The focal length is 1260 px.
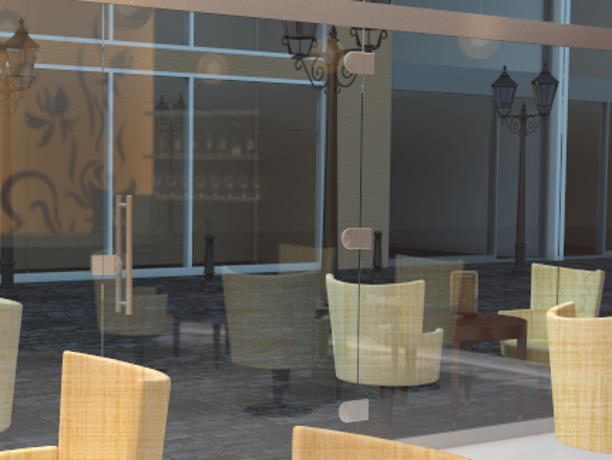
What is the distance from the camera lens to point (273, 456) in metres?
6.98

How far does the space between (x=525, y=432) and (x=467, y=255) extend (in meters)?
1.27

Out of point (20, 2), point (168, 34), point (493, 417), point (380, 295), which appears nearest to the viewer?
point (20, 2)

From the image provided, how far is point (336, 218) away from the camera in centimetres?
716

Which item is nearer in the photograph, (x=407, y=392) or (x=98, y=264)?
(x=98, y=264)

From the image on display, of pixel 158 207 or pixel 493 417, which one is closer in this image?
pixel 158 207

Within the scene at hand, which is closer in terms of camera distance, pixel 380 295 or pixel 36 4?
pixel 36 4

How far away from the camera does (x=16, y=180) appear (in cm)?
602

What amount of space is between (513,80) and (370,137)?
1.18m

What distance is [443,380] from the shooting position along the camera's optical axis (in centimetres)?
769

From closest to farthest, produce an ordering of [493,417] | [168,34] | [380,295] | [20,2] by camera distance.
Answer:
1. [20,2]
2. [168,34]
3. [380,295]
4. [493,417]

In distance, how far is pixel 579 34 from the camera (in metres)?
8.23

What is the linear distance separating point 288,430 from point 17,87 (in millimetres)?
2431

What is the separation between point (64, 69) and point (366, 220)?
204 cm

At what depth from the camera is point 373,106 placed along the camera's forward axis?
728 cm

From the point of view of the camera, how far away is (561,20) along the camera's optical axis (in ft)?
26.7

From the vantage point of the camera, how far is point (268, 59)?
684 cm

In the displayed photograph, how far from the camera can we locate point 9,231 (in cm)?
601

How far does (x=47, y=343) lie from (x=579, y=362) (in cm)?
259

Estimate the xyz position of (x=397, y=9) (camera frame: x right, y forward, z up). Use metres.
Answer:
(0.53, 7.34, 1.27)

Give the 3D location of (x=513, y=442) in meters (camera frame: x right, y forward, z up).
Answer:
(1.30, 7.94, -1.33)

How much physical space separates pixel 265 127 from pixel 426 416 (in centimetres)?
208

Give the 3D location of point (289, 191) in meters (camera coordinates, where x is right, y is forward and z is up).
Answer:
(-0.09, 6.96, 0.21)
